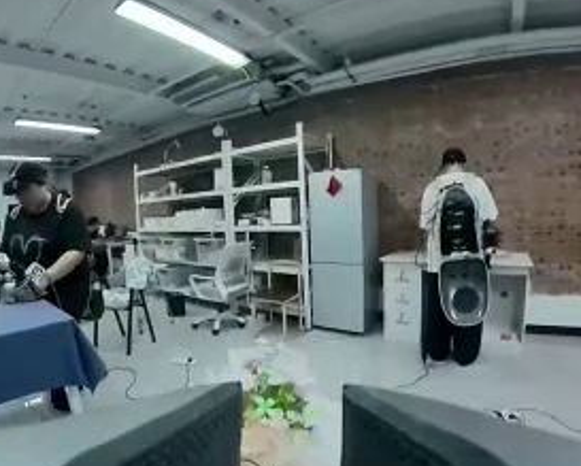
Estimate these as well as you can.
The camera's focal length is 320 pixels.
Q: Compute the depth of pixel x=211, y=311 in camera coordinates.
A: around 3.73 m
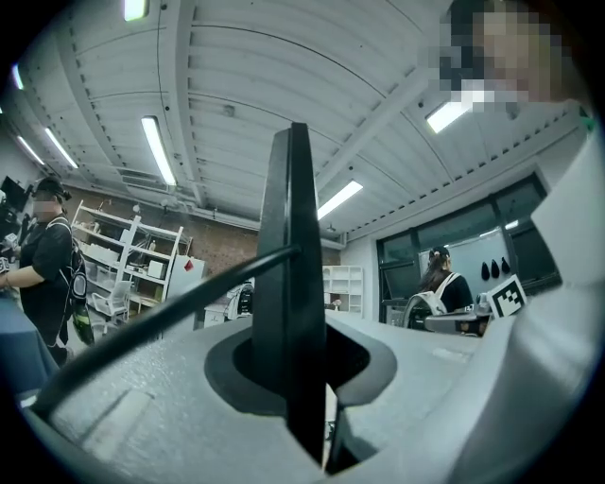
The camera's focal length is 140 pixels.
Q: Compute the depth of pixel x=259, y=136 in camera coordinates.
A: around 1.50 m
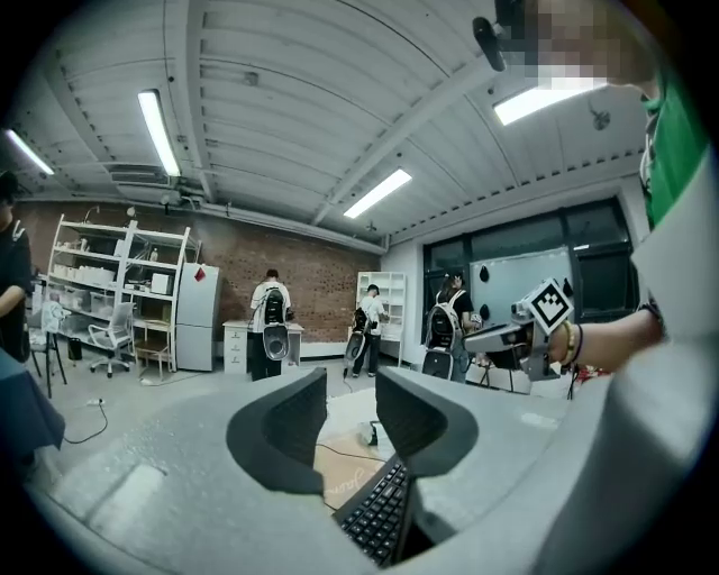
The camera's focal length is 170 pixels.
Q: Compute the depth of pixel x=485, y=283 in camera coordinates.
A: around 2.47 m
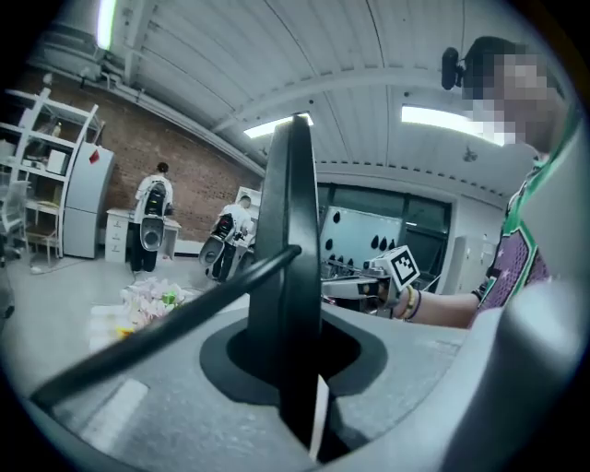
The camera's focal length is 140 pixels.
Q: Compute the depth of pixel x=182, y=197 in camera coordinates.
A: around 2.37 m
